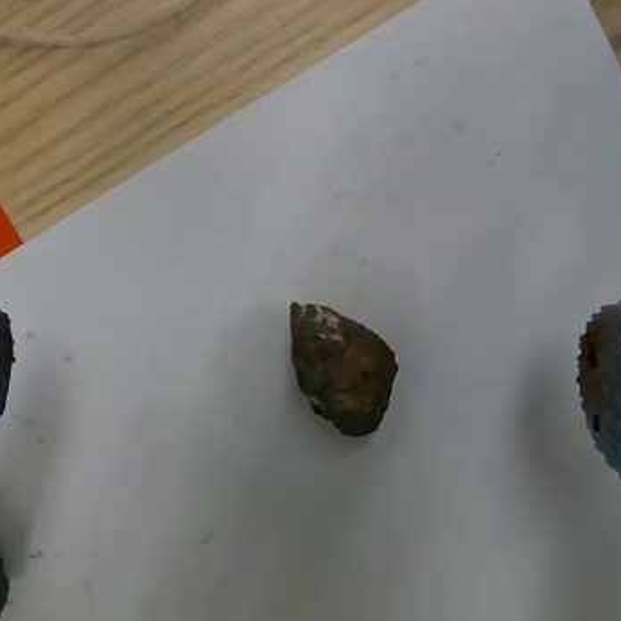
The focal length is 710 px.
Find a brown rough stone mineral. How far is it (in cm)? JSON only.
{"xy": [345, 367], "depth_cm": 12.6}
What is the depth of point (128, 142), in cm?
13.9
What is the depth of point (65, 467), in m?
0.153
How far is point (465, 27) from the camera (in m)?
0.133
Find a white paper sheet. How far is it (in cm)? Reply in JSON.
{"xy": [237, 575], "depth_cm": 15.6}
